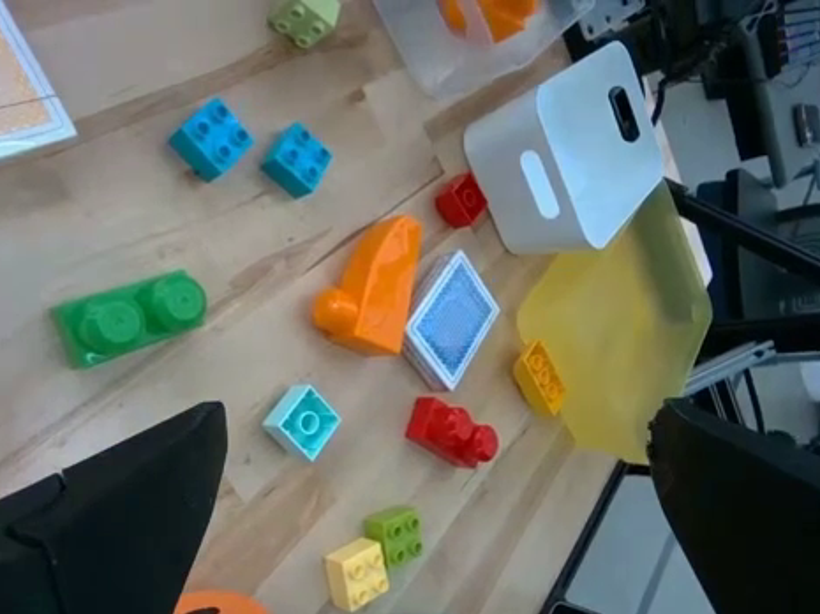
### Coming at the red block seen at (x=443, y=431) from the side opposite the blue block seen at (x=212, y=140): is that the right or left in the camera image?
Right

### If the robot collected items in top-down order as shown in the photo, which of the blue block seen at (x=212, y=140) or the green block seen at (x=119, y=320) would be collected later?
The green block

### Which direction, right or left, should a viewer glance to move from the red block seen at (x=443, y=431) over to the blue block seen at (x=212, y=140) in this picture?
Left

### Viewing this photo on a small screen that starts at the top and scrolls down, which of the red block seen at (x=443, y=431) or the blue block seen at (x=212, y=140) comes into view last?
The red block

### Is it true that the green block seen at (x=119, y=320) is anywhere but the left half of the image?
No

